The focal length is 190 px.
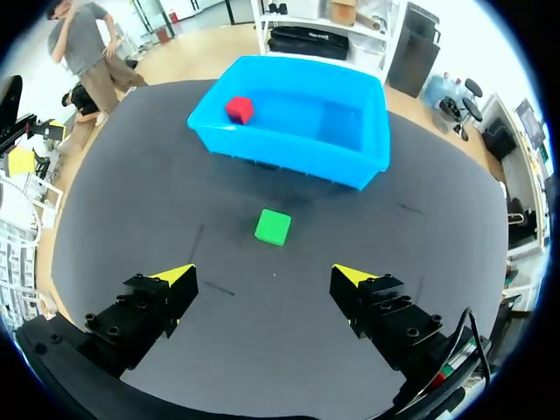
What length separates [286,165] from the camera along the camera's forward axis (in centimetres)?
22.5

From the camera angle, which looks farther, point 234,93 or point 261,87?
point 261,87

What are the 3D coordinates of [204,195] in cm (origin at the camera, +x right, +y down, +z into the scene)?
(-8.7, -1.1, 23.5)

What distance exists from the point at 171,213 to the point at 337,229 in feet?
0.708

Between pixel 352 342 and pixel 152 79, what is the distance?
2740 mm

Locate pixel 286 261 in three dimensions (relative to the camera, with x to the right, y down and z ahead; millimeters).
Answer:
(18, 64, 200)

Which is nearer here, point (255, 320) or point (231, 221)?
point (255, 320)

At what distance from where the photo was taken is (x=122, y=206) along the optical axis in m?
0.242

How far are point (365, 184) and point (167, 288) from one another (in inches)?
8.46

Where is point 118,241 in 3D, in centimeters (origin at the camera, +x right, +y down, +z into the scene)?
(-24.7, 6.1, 22.3)

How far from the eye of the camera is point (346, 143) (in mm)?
238

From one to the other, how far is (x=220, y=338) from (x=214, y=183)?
0.201 m

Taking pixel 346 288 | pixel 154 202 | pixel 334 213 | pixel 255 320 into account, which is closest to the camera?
pixel 346 288

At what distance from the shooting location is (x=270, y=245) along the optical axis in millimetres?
207

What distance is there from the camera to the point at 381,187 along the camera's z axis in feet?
0.705

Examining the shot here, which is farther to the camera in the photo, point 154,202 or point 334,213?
point 154,202

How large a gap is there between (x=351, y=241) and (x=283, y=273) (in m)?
0.087

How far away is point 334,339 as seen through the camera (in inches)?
6.40

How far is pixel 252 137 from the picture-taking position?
0.185m

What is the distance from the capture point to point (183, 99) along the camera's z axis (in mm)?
311

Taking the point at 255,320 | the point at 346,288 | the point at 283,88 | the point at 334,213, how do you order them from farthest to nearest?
1. the point at 283,88
2. the point at 334,213
3. the point at 255,320
4. the point at 346,288

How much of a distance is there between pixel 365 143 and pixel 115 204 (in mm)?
413

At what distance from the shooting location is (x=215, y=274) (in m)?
0.201
